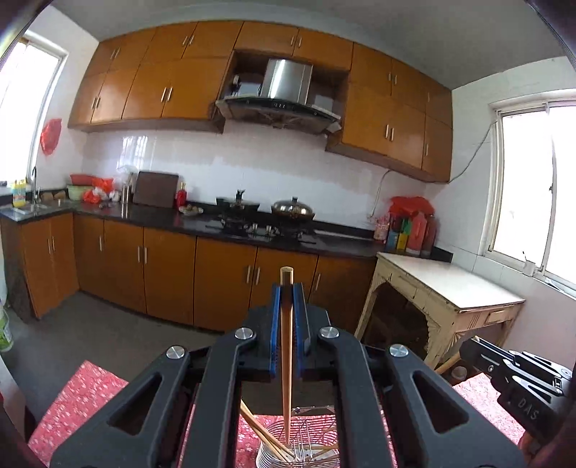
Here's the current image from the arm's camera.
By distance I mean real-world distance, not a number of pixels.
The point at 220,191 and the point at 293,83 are 1.0 meters apart.
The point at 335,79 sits 1.5 meters from the camera.
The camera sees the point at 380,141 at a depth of 1.4 meters.
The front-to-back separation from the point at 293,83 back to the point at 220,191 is 0.4 meters.
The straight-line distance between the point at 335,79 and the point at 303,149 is 0.7 meters.
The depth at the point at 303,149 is 1.8 meters.
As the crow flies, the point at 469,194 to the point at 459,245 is 0.4 meters.
